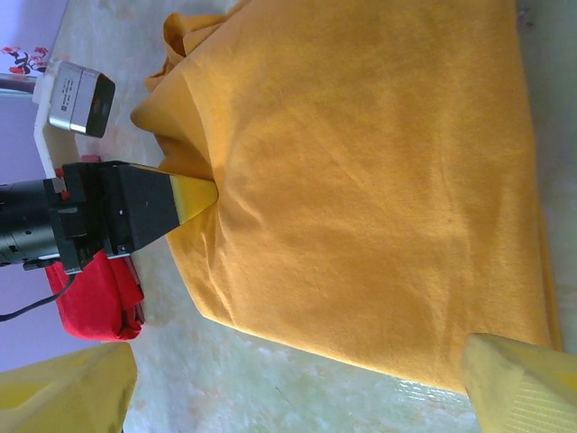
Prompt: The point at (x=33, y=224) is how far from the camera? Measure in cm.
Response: 22.3 cm

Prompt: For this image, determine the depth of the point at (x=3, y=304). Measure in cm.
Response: 63.3 cm

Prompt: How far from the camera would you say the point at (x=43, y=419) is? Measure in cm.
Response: 6.3 cm

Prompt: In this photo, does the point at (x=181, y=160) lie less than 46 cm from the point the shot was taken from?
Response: Yes

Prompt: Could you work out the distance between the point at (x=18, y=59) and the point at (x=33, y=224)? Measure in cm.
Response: 59.0 cm

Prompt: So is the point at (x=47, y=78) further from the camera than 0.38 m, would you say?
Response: No

